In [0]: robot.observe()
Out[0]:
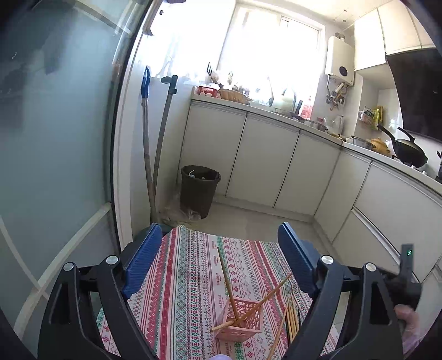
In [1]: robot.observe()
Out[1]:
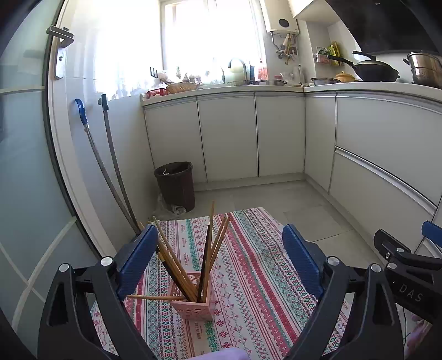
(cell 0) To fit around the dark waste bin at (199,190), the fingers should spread 22 cm.
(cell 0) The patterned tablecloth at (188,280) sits 41 cm from the camera.
